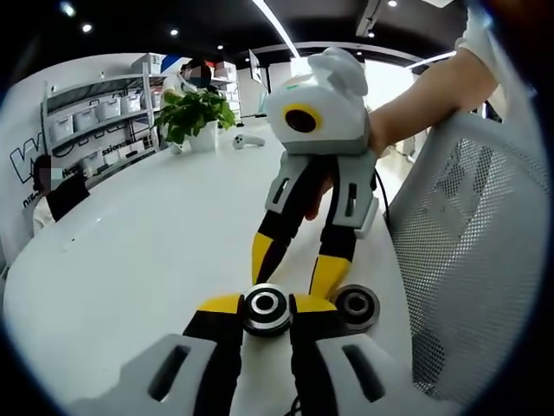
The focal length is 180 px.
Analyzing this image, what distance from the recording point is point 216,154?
25.39 inches

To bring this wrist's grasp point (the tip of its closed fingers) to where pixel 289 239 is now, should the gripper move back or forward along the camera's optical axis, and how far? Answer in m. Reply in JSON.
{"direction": "forward", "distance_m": 0.052}

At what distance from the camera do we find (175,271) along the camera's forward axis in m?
0.177

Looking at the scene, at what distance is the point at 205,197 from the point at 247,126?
140.2 centimetres

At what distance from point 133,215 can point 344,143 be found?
1.278 feet

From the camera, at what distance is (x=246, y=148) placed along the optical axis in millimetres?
677

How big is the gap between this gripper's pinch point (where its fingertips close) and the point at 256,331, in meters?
0.031

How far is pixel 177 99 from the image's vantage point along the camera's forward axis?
62.6 centimetres

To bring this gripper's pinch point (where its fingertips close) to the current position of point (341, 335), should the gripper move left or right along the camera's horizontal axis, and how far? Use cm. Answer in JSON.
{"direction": "right", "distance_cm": 2.5}

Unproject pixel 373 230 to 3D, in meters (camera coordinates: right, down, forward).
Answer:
(0.129, 0.025, 0.210)

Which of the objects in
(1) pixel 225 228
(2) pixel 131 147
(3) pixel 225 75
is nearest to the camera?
(1) pixel 225 228

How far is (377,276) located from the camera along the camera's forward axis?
151 mm

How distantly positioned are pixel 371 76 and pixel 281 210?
20.360 ft

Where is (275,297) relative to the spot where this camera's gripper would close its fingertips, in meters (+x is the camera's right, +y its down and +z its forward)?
(-0.001, 0.006, 0.010)

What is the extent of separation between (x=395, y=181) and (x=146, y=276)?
2.904m

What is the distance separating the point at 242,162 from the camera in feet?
1.665

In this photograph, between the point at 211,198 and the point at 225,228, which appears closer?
the point at 225,228

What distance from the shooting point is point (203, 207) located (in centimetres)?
29.9

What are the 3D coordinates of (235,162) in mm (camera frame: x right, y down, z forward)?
(-109, -142, 521)

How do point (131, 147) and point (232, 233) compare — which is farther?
point (131, 147)

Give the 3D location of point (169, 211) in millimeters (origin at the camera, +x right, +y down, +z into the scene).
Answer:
(-191, 1, 299)

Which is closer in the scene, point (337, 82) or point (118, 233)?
point (337, 82)

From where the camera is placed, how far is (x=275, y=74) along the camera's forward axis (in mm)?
4468

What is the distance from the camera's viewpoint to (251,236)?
223 millimetres

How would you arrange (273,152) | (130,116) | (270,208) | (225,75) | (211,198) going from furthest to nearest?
1. (225,75)
2. (130,116)
3. (273,152)
4. (211,198)
5. (270,208)

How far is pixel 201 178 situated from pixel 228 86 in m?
4.625

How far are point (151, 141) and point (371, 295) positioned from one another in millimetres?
3082
